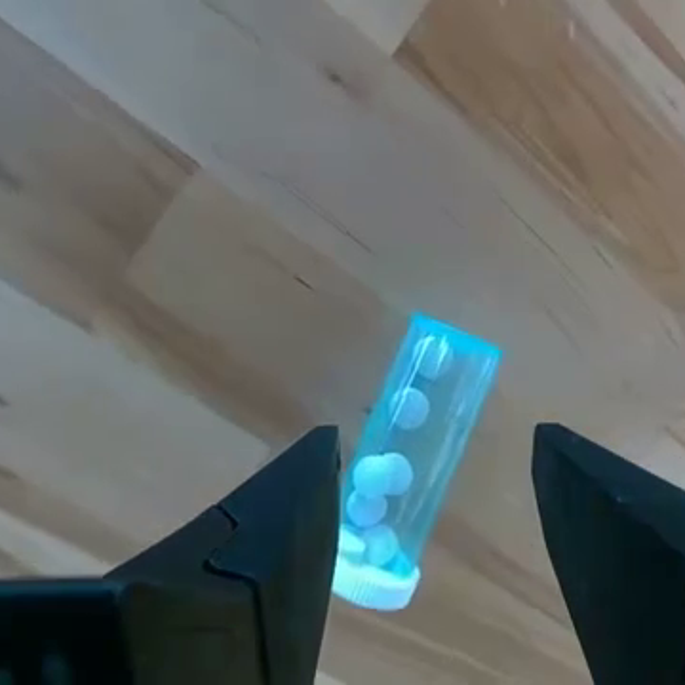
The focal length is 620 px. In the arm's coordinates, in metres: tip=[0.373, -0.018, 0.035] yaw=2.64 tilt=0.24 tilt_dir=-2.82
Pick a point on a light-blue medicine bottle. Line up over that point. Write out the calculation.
Light-blue medicine bottle: at (415, 457)
Where the gripper would land: (409, 394)
Offset right in the picture: about 0.001 m
Offset up in the picture: about -0.015 m
Picture right, in the arm's axes = (cos(yaw), sin(yaw)) = (cos(2.64), sin(2.64)) = (-0.877, 0.481)
Picture up, in the arm's axes = (-sin(yaw), cos(yaw)) = (-0.481, -0.877)
Move = offset right * picture right + offset up * picture up = 0.001 * (-0.877, 0.481) + (-0.015) * (-0.481, -0.877) = (0.006, 0.014) m
Target = tip + move = (0.373, -0.018) + (0.006, 0.014) = (0.379, -0.004) m
Length of the move = sqrt(0.006^2 + 0.014^2) = 0.015 m
Lined up before moving (within 0.02 m)? 0.015 < 0.02, so yes
